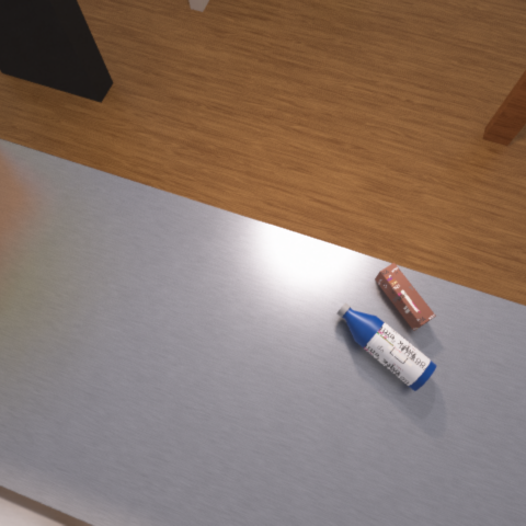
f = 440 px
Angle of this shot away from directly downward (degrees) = 21
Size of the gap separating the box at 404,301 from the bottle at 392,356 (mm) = 40
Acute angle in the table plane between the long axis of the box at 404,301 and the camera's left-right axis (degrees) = 58
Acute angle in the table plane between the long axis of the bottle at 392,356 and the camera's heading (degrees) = 46
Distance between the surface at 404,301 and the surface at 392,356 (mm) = 119
